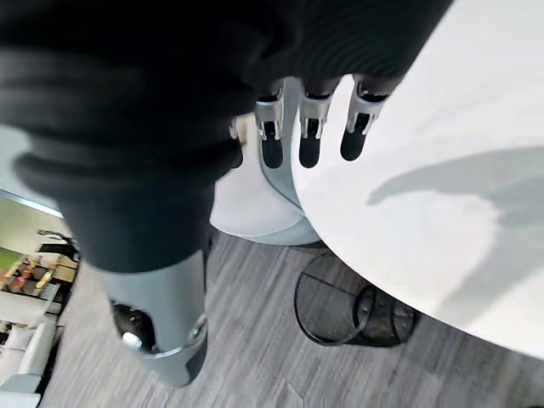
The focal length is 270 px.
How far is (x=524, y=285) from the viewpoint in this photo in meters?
0.14

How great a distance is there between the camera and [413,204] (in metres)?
0.22

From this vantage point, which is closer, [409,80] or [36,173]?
[36,173]

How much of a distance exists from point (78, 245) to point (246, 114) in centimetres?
4.8

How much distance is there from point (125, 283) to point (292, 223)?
628 millimetres

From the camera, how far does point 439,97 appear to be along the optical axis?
0.795 feet

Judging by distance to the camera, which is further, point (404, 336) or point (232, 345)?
point (232, 345)

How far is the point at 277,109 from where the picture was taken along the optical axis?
0.446 feet

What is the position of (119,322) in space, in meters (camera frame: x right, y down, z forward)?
(-0.037, 0.028, 0.071)

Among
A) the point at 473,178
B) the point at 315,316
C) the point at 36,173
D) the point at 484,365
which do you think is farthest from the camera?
the point at 315,316

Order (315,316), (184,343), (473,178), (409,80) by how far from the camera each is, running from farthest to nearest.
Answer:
(315,316) → (409,80) → (473,178) → (184,343)

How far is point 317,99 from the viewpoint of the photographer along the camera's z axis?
0.13 m

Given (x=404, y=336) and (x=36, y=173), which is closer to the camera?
(x=36, y=173)

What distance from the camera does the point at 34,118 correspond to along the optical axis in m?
0.04

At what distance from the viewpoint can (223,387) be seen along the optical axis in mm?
1014

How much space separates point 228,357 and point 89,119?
117.1 cm

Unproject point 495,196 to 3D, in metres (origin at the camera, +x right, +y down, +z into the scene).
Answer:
(0.159, -0.013, 0.179)

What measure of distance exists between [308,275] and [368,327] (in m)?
0.26

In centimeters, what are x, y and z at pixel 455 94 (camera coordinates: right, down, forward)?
(17.1, -10.5, 23.3)

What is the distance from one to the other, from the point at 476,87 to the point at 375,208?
0.413 feet

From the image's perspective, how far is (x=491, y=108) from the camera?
208mm

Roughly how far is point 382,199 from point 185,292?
227 millimetres

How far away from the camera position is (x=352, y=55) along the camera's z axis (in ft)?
0.20
